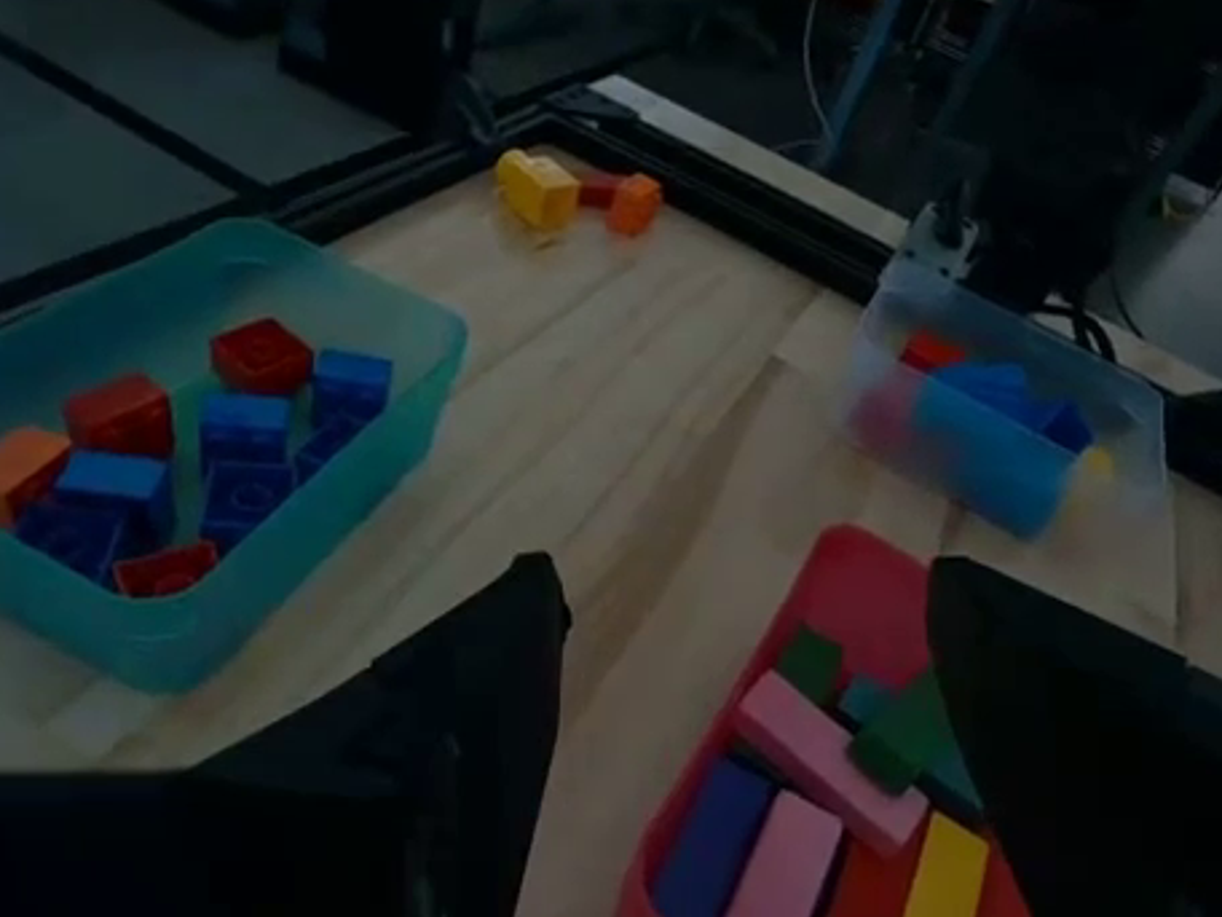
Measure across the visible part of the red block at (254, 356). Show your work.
Real size ~ 4.2 cm
Edges: (213, 356), (312, 356)
Size in pixels = 312 - 213 = 99 px
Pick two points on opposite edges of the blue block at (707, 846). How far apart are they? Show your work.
Real size ~ 2.3 cm
Edges: (679, 833), (742, 863)
Size in pixels = sqrt((742 - 679)**2 + (863 - 833)**2) = 70 px
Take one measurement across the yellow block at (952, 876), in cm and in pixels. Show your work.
Real size ~ 2.5 cm
Edges: (916, 867), (981, 884)
Size in pixels = sqrt((981 - 916)**2 + (884 - 867)**2) = 67 px
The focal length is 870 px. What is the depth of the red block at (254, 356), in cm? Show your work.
Distance = focal length * real size / size in pixels = 870 * 4.2 / 99 = 36.9 cm
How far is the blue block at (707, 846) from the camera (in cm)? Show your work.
Distance = focal length * real size / size in pixels = 870 * 2.3 / 70 = 28.6 cm
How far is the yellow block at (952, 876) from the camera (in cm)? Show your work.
Distance = focal length * real size / size in pixels = 870 * 2.5 / 67 = 32.5 cm
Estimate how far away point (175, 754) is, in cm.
28.2
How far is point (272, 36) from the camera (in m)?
2.538
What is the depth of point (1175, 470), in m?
0.607
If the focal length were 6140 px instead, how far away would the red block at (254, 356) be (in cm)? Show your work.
Distance = focal length * real size / size in pixels = 6140 * 4.2 / 99 = 260.5 cm
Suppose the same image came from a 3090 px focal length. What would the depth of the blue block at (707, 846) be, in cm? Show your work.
Distance = focal length * real size / size in pixels = 3090 * 2.3 / 70 = 101.5 cm
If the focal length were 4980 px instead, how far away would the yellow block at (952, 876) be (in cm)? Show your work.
Distance = focal length * real size / size in pixels = 4980 * 2.5 / 67 = 185.8 cm
